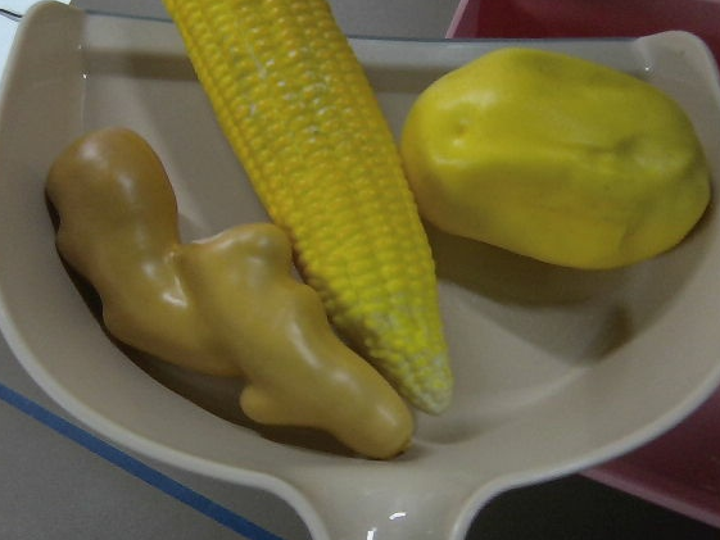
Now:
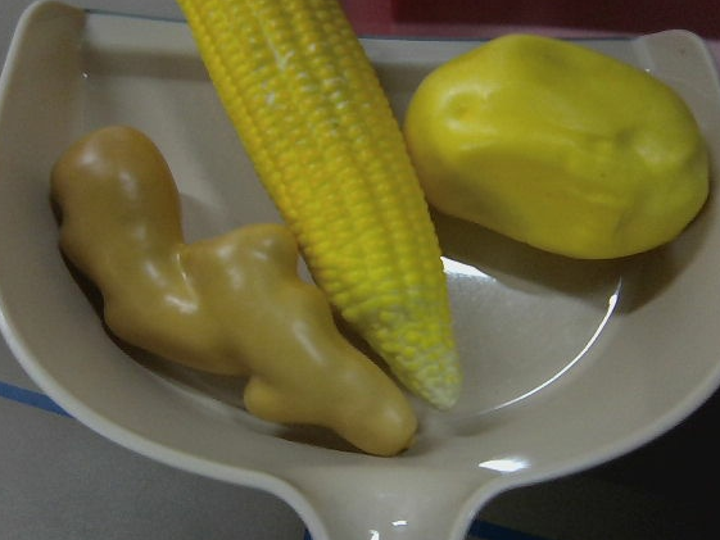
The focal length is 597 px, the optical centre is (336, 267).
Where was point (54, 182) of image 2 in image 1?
moved
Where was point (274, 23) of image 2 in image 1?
moved
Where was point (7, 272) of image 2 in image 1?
moved
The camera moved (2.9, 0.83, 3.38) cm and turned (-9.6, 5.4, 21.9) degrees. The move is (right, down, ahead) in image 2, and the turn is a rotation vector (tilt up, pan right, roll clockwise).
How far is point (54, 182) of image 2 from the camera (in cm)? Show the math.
In image 1: it moved, so can't triangulate
Estimated depth ≈ 18.4 cm
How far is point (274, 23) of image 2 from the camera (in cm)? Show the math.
In image 1: it moved, so can't triangulate
Estimated depth ≈ 17.8 cm
